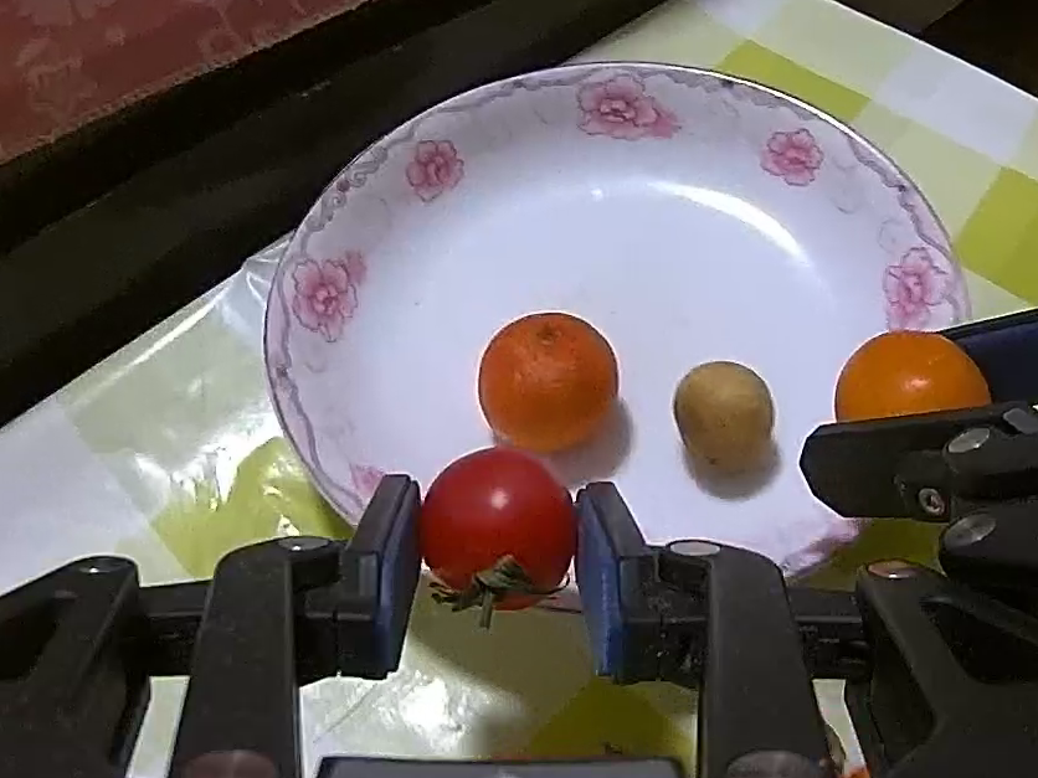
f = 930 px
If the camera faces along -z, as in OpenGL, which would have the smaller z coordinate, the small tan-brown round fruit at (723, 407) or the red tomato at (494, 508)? the small tan-brown round fruit
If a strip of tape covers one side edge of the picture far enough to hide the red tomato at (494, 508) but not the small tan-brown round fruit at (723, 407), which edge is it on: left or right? left
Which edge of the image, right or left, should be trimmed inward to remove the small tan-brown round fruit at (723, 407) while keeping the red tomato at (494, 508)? right
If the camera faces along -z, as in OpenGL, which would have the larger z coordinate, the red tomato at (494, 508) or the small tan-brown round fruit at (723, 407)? the red tomato
